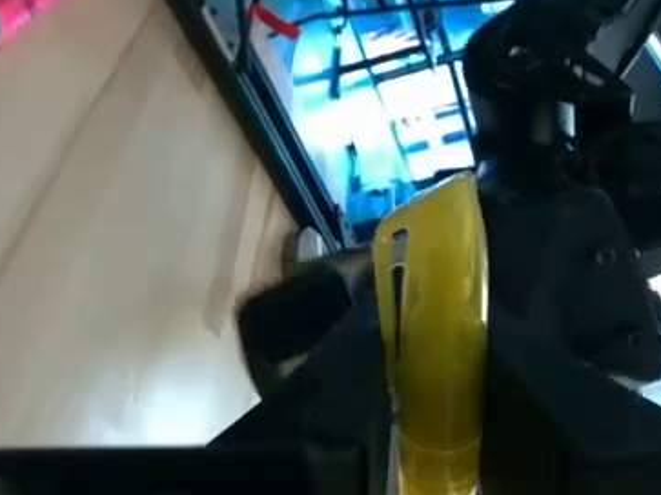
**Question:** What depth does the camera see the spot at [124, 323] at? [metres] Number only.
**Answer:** 0.327

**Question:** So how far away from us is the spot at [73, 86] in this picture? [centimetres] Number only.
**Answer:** 32.7

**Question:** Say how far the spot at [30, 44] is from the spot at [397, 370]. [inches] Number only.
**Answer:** 11.6

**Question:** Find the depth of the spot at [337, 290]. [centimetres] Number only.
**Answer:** 20.0

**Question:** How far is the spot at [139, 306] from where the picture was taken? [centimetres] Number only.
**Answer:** 34.2

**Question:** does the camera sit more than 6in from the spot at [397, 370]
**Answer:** No

